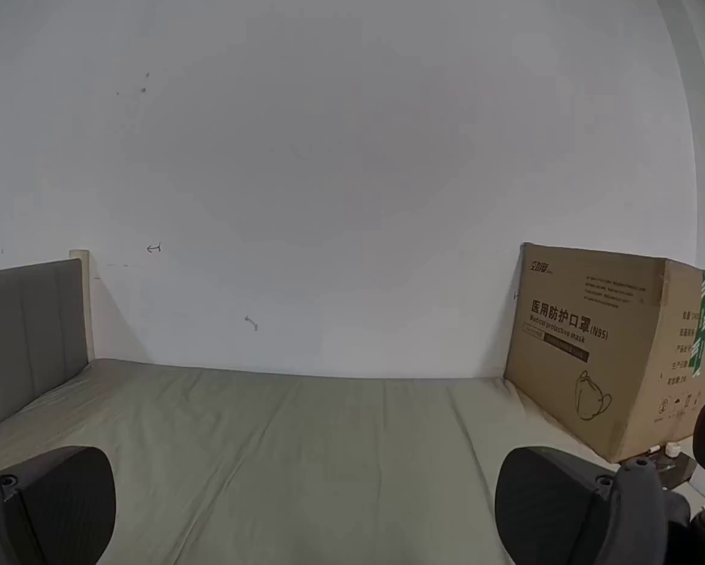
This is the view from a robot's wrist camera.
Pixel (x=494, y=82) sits 1056 mm from the camera.
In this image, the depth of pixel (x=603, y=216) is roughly 1200 mm.
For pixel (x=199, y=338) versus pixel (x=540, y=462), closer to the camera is pixel (x=540, y=462).
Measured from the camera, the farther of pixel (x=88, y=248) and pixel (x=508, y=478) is pixel (x=88, y=248).
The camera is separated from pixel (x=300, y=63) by 968 mm.
